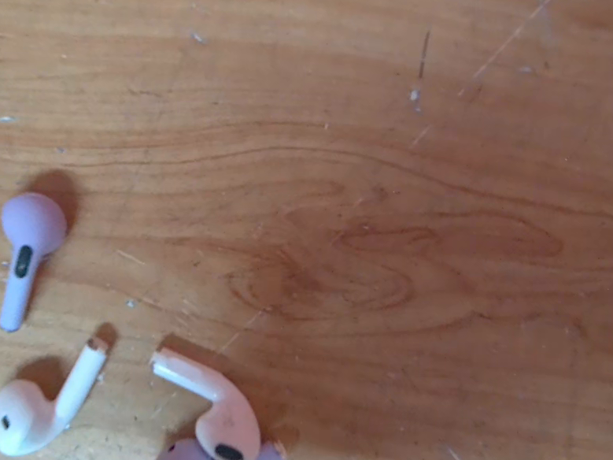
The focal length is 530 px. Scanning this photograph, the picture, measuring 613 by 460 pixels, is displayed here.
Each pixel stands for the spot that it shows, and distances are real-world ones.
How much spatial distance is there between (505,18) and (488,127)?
0.03 meters

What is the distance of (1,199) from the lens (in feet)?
0.42

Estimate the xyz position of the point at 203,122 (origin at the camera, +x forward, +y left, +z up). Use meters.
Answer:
(0.135, 0.028, 0.027)

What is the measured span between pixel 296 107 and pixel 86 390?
86 mm

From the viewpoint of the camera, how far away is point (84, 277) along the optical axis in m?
0.13

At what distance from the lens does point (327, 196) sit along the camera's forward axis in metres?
0.14

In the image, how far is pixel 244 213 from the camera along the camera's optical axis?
0.14 m

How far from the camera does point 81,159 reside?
13.1 cm

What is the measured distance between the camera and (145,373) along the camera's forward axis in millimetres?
133

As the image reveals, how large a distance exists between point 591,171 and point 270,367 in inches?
3.64

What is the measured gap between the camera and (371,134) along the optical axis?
0.14 metres

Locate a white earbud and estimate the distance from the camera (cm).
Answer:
(223,416), 13.0 cm

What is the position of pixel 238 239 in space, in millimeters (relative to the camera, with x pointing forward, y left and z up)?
(136, 19, -2)

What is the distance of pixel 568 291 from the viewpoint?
14.6 centimetres

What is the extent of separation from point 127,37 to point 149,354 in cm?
7.8
